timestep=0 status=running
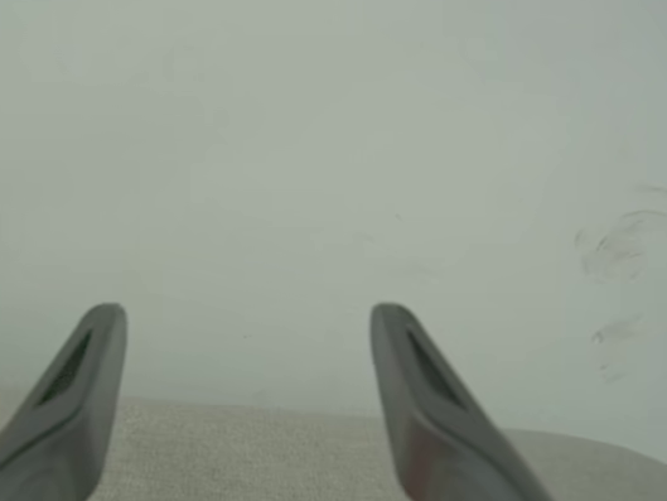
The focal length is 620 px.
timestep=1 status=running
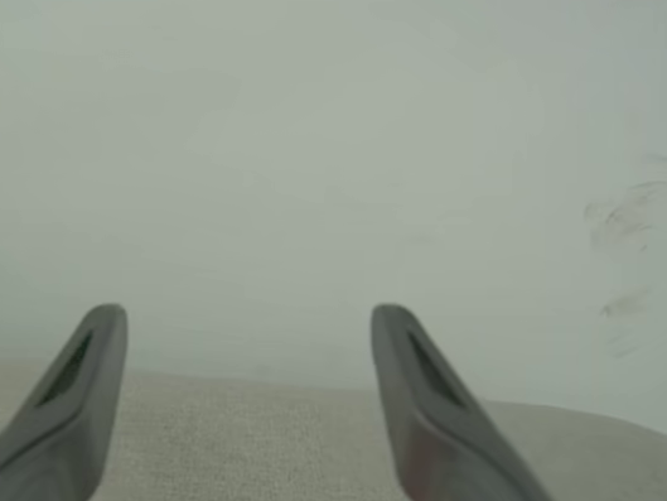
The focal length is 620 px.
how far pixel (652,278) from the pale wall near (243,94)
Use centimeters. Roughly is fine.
44 cm.

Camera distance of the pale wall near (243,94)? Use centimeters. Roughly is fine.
57 cm.

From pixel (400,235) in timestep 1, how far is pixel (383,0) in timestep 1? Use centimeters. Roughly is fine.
21 cm.

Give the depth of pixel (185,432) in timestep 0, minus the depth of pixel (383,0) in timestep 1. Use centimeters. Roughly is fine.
-14 cm.

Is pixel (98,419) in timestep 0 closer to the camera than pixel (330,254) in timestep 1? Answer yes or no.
Yes.

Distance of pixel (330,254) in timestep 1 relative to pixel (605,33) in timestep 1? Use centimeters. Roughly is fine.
31 cm.

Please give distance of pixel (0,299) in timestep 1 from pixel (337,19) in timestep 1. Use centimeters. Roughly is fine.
44 cm.

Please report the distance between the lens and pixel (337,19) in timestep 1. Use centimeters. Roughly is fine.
56 cm.

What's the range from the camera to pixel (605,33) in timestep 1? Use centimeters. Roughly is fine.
58 cm.

